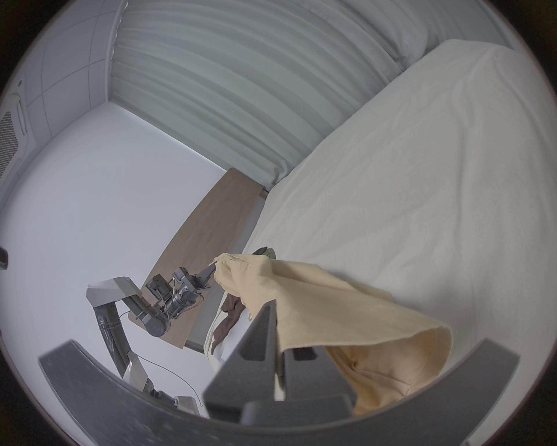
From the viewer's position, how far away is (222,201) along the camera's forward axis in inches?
48.43

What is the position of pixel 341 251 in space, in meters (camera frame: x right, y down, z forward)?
(0.145, 0.065, 0.329)

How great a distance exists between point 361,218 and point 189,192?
1.318m

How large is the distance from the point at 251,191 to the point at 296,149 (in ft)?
1.884

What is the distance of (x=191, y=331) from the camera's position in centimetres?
73.3

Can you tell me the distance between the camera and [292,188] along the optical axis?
961mm

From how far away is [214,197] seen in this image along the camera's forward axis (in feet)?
3.971

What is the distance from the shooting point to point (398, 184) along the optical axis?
0.889 feet

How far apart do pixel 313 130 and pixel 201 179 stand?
41.90 inches

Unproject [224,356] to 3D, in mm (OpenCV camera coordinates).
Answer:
(-188, 459, 398)

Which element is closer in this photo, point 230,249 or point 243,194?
point 230,249

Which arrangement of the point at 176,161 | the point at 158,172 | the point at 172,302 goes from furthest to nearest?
1. the point at 176,161
2. the point at 158,172
3. the point at 172,302

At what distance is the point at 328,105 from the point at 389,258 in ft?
3.505

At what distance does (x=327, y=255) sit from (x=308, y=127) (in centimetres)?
103.4

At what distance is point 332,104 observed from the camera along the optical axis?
0.821m

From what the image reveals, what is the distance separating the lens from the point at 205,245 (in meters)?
1.013

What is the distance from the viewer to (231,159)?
132.5 cm

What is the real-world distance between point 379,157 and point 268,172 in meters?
1.106

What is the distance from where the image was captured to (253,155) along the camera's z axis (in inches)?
50.18

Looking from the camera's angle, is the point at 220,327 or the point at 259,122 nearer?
the point at 220,327

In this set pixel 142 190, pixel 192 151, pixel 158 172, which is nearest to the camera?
pixel 142 190

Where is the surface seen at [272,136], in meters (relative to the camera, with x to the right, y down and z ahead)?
(-0.045, -0.714, 1.130)
